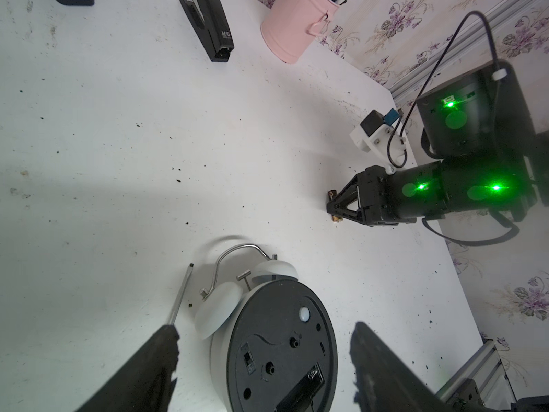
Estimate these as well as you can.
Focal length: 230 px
depth of pixel 469,396
Answer in centimetres. Digits only. -> 44.8
camera to pixel 127,198 longer than camera to pixel 10,355? -> yes
depth of pixel 83,256
Answer in centimetres. Digits only. -> 17.6
